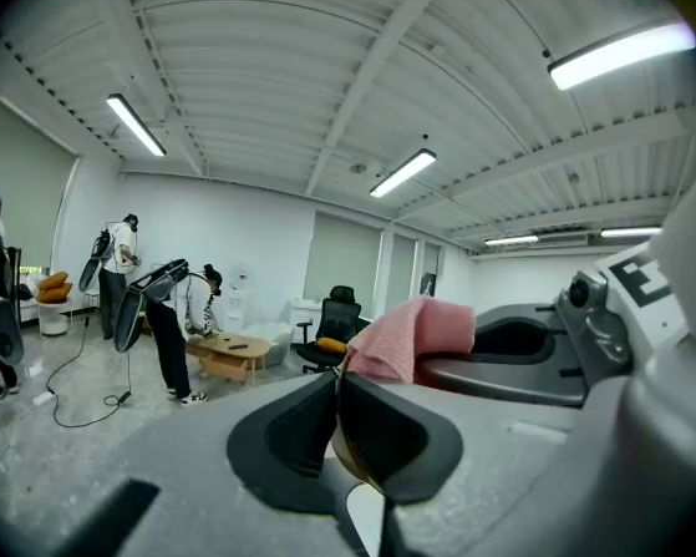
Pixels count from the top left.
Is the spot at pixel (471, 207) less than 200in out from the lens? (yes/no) yes
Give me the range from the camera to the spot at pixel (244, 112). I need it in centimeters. Looks like 144.4cm.
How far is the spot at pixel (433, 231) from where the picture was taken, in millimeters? That's 4177mm.
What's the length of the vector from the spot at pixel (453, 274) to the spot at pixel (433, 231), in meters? Close to 1.372m.
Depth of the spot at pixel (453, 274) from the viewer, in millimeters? Roughly 4667mm from the viewpoint.
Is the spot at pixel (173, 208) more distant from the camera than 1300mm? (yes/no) yes
